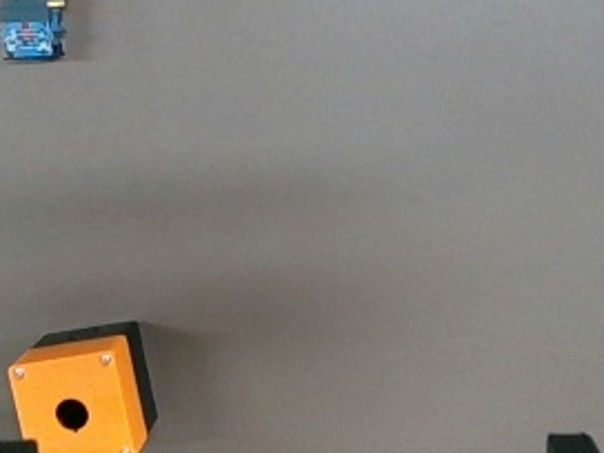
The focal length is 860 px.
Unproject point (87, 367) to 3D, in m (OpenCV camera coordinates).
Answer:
(-0.139, 0.091, 0.582)

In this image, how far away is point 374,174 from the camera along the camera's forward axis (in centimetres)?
60.1

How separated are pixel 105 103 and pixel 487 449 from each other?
1.217ft

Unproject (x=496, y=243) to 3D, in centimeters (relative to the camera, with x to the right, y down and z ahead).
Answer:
(13.7, 1.1, 60.4)

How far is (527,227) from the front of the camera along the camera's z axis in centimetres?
60.0

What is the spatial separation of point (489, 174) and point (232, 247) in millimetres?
189

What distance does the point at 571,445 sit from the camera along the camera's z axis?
14.2cm

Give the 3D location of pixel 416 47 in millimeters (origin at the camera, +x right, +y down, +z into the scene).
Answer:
(79, -123, 579)

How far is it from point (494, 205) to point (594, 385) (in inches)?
5.96

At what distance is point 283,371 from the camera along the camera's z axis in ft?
2.092

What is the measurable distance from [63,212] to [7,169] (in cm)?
4.9

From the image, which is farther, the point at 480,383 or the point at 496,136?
the point at 480,383

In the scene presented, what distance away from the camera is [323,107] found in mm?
593

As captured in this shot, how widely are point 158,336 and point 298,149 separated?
170 mm

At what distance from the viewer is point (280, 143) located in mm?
601

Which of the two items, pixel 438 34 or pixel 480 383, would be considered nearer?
pixel 438 34

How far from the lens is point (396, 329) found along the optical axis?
2.047 ft

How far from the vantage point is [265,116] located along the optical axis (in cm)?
59.8

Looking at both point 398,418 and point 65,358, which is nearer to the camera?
point 65,358

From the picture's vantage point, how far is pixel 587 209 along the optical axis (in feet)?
1.948

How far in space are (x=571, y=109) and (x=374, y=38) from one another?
5.72 inches
